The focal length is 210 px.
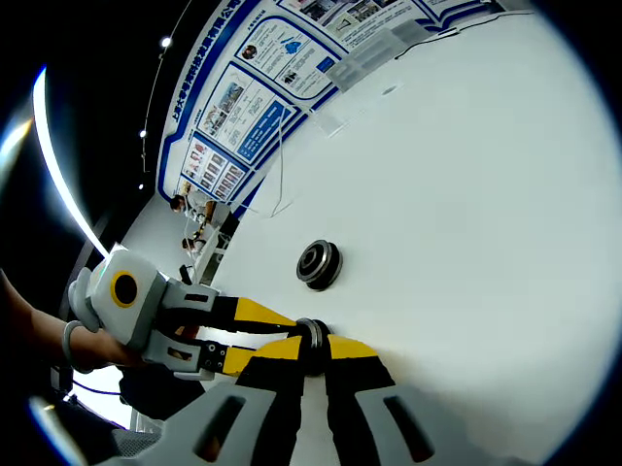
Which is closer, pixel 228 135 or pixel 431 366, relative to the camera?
pixel 431 366

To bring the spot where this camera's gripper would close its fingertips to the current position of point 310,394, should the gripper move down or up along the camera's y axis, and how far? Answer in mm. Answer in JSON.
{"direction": "down", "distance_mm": 48}

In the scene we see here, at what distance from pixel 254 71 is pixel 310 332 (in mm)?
2416

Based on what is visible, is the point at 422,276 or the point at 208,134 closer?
the point at 422,276

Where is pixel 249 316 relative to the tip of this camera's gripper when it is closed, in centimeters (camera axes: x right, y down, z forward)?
(-5.1, -0.7, 1.1)

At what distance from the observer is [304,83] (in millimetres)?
1656

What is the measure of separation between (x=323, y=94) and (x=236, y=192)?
211.1cm

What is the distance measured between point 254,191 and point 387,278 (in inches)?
127.04

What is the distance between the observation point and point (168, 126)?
2200 mm

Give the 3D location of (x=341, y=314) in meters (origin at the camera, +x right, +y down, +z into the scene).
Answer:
(0.020, 0.054, 0.143)

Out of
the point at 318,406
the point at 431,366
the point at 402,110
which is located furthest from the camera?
the point at 402,110

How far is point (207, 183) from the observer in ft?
10.11

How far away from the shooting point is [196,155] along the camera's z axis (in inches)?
103.38

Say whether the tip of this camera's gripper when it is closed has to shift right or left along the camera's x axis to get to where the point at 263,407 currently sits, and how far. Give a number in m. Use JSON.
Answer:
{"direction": "left", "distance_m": 0.021}

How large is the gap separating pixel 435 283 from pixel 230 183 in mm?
3371

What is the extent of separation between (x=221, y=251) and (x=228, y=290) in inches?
68.40

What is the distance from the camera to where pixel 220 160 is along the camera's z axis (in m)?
2.66

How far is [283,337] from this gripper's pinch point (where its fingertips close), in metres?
0.07

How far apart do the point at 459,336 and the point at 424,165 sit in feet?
0.47

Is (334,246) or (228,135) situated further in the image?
(228,135)

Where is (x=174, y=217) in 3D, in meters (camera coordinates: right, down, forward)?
(-3.061, -0.489, 3.734)

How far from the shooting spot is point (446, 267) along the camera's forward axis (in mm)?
99

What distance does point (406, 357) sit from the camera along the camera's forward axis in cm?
8.8

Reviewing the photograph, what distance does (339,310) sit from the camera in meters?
0.15

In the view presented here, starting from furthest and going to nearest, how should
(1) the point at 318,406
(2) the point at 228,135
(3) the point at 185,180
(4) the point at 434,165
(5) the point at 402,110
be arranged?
(3) the point at 185,180
(2) the point at 228,135
(5) the point at 402,110
(4) the point at 434,165
(1) the point at 318,406

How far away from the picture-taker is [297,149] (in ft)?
2.28

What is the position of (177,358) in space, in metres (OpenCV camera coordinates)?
(-0.106, 0.091, 0.113)
